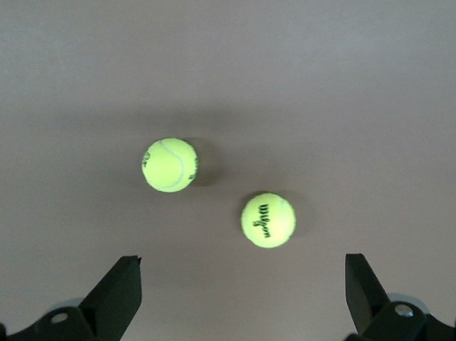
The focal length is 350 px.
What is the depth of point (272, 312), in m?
0.514
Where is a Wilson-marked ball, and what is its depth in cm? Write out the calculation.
Position in the image: (269, 221)
Opposite edges: (241, 220), (296, 220)
Size in the image = 296 - 241 = 55 px
True size: about 7.0 cm
Depth = focal length * true size / size in the image = 350 * 7.0 / 55 = 44.5 cm
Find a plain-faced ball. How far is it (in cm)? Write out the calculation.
Position in the image: (169, 165)
Opposite edges: (141, 165), (197, 165)
Size in the image = 197 - 141 = 56 px
True size: about 6.6 cm
Depth = focal length * true size / size in the image = 350 * 6.6 / 56 = 41.2 cm
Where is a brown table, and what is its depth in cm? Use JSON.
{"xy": [354, 35], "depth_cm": 43.5}
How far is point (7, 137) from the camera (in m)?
0.469
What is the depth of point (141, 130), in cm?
46.5
